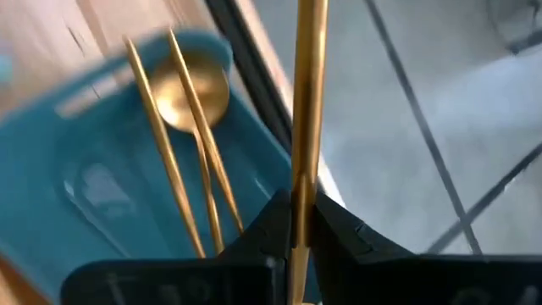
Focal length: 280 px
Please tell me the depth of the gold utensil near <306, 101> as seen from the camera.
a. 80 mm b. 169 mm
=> a. 80 mm
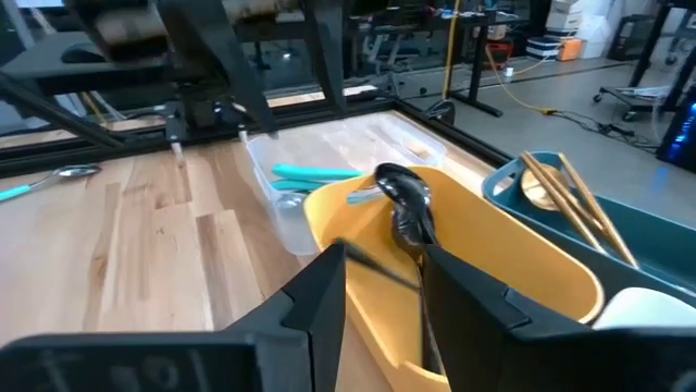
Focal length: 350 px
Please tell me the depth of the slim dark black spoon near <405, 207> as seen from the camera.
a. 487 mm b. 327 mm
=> b. 327 mm
